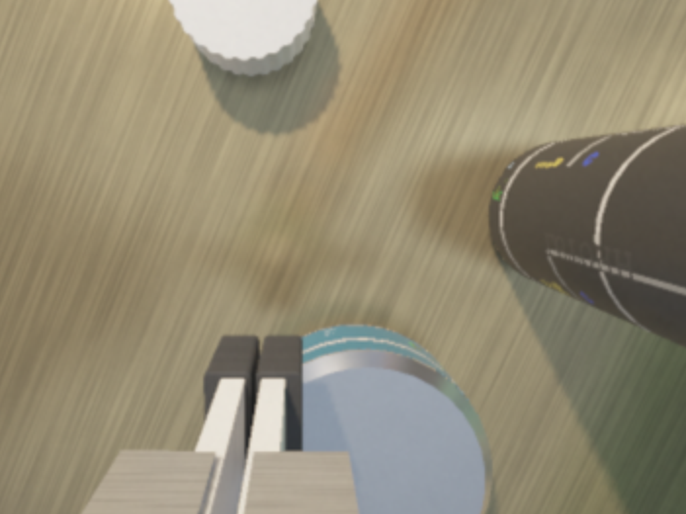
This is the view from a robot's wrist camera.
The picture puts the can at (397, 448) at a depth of 0.160 m.
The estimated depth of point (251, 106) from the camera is 0.171 m.
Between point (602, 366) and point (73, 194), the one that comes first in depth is point (73, 194).
